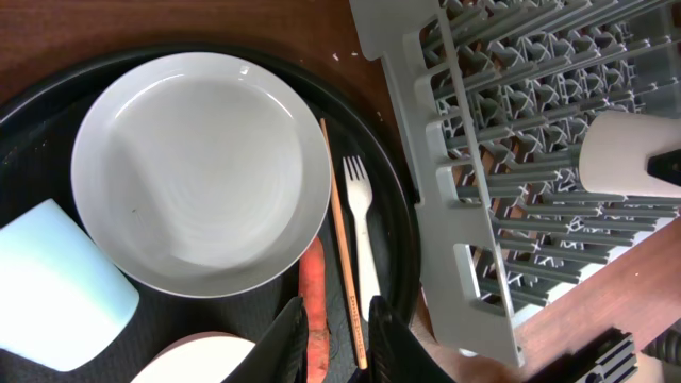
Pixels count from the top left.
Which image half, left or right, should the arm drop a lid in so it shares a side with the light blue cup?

Left

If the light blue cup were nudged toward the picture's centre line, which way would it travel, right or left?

Right

